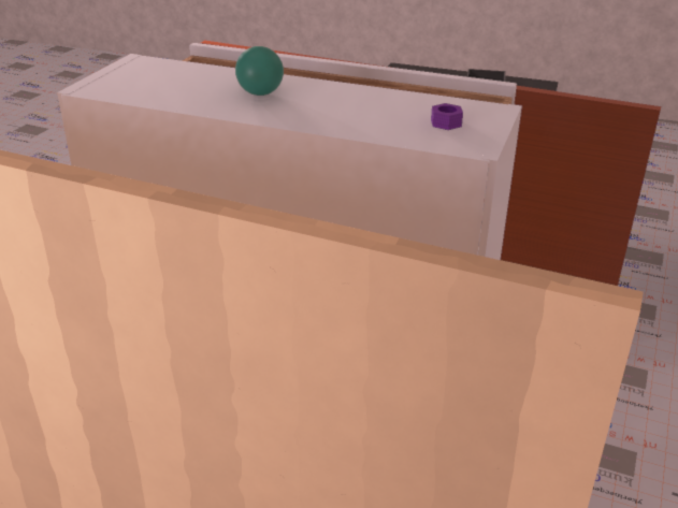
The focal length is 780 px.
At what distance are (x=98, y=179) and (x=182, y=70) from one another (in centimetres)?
48.7

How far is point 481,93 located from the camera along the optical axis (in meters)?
1.026

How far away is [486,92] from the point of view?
3.366 ft

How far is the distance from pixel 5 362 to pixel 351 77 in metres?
0.601

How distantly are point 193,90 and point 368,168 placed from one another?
0.837ft

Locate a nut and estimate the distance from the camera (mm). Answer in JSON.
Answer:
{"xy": [446, 116], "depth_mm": 832}

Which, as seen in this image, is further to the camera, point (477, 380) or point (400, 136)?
point (400, 136)

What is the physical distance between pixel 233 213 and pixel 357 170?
1.121ft

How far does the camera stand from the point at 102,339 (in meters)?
0.620

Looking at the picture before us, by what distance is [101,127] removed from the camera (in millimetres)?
923

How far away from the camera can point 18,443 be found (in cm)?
75.4

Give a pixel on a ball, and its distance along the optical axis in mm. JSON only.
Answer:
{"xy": [259, 70], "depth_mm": 884}

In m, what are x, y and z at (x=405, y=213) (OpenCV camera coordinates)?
(0.072, -0.044, 0.838)

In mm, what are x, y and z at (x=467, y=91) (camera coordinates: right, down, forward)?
(171, -216, 1032)

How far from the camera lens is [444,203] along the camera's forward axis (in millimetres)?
816

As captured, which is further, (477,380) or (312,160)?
(312,160)

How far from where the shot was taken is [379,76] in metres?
1.066

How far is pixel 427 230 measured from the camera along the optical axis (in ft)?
2.754

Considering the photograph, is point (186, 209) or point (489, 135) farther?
point (489, 135)
